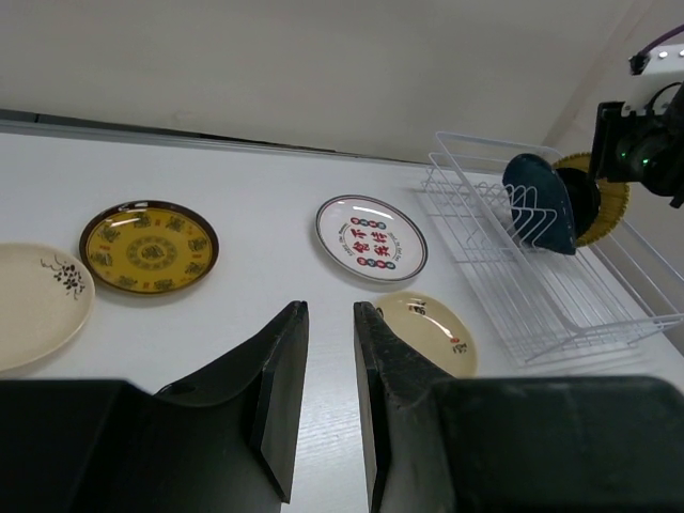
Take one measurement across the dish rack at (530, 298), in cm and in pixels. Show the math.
Physical span ≈ 48.8 cm
Opposite edges: (441, 132), (615, 360)
Apparent span = √((615 − 441)² + (360 − 132)²) = 287 px
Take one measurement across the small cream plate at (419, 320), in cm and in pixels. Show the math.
Physical span ≈ 14.2 cm
Opposite edges: (387, 295), (477, 363)
Apparent span = √((477 − 387)² + (363 − 295)²) = 113 px
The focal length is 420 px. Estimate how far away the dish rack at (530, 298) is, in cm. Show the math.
Distance from the camera = focal length × physical span ÷ apparent span = 420 × 48.8 ÷ 287 = 71.4 cm
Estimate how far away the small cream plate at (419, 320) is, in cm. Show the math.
Distance from the camera = focal length × physical span ÷ apparent span = 420 × 14.2 ÷ 113 = 52.8 cm
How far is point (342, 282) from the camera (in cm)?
55.6
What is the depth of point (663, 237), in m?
0.759
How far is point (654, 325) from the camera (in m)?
0.647
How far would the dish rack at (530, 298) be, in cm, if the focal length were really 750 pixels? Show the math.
Distance from the camera = focal length × physical span ÷ apparent span = 750 × 48.8 ÷ 287 = 127.5 cm
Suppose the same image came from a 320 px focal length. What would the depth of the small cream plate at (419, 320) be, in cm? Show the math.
Distance from the camera = focal length × physical span ÷ apparent span = 320 × 14.2 ÷ 113 = 40.2 cm
